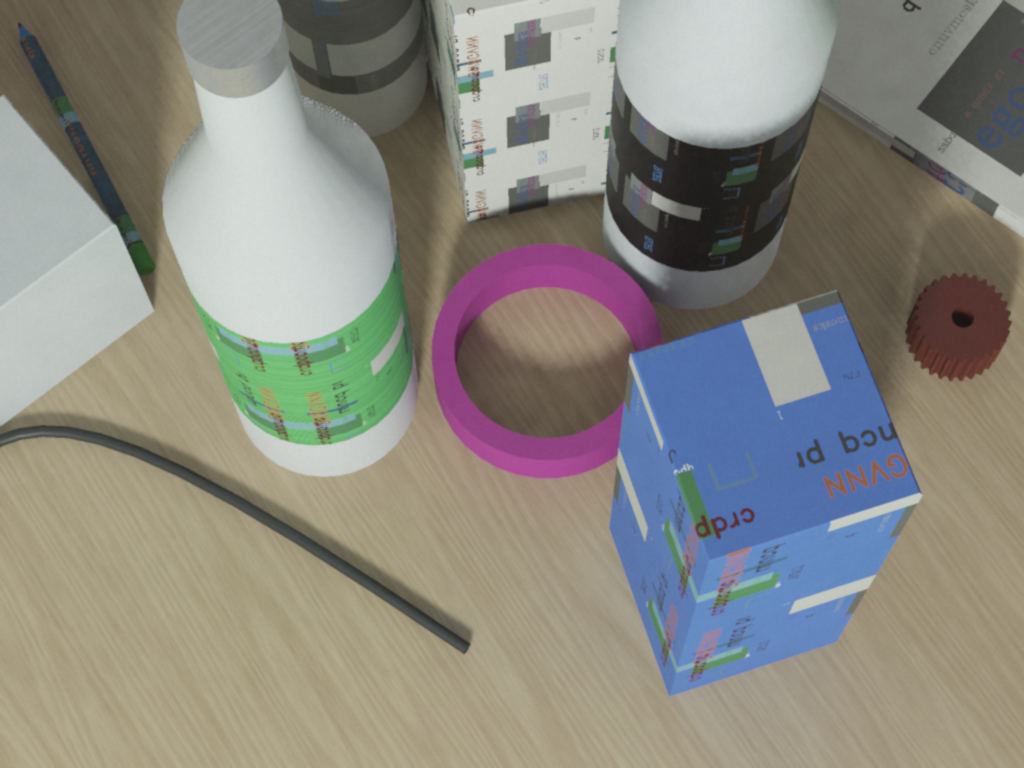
* **far object the bottle located at (289, 250) vs point (275, 568):** Point (275, 568)
* **point (335, 399) range from camera:** 78 cm
* **deeper of the gear located at (958, 327) and point (782, 523):** The gear located at (958, 327)
* **depth to the box located at (755, 489):** 65 cm
* **closer to viewer point (603, 196) vs point (619, 108):** Point (619, 108)
* **depth at point (285, 286):** 68 cm
* **distance from the box located at (755, 489) to the bottle located at (289, 250):** 17 cm
